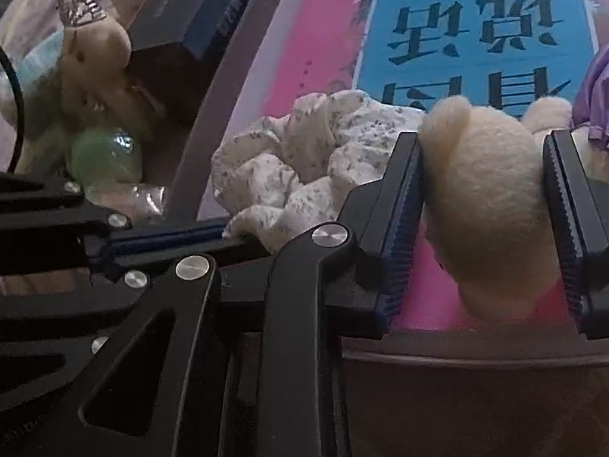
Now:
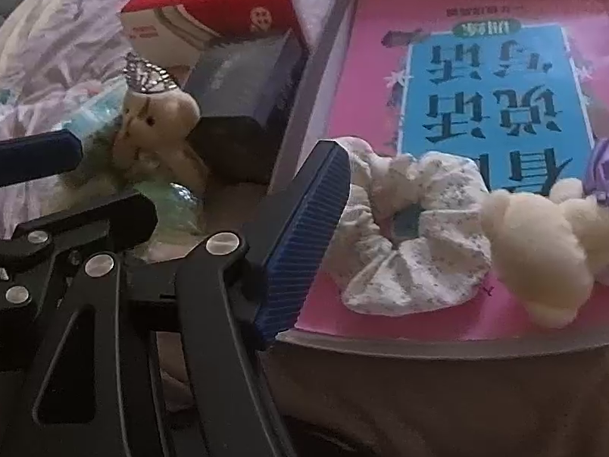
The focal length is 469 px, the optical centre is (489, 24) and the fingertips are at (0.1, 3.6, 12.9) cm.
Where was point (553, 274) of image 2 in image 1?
[492, 247]
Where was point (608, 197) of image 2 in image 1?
[605, 135]
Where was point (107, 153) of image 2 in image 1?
[55, 99]
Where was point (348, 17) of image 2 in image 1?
out of view
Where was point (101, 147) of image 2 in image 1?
[47, 93]
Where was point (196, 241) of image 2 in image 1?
[129, 190]
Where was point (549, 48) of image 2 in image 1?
out of view
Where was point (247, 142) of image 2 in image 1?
[182, 73]
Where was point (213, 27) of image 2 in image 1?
out of view
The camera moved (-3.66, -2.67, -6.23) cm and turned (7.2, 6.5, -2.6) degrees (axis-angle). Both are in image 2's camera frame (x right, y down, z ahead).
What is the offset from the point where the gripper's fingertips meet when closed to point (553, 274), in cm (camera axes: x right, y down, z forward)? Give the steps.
In image 1: (492, 247)
Lens distortion: large, but it has little effect on this depth
Without the rotation = (492, 247) rotated by (-7.2, -6.5, 2.6) degrees = (424, 325)
Disparity in x = 424 - 553 = -129 px
Pixels from centre = 424 - 489 = -65 px
Depth = (focal length × move right - pixels from centre × move ahead) / disparity = (469 × (-3.66) - (-65) × (-6.23)) / (-129) = (-1716.54 - 404.95) / (-129) = -2121.49 / (-129) = 16.4 cm
Right of the camera ≈ 2.5 cm
Down from the camera ≈ 9.8 cm
Offset = (right, down, depth) - fingertips = (2.5, 9.8, 16.4) - (0.1, 3.6, 12.9) = (2.4, 6.2, 3.5) cm
Between the fingers? no
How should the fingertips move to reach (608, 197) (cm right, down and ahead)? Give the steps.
In image 1: (605, 135)
Lens distortion: too large to triangulate
Depth by eye ≈ 19.3 cm
Right of the camera ≈ 5.3 cm
Down from the camera ≈ 7.6 cm
Offset = (right, down, depth) - fingertips = (5.3, 7.6, 19.3) - (0.1, 3.6, 12.9) = (5.2, 4.0, 6.4) cm
Between the fingers? no
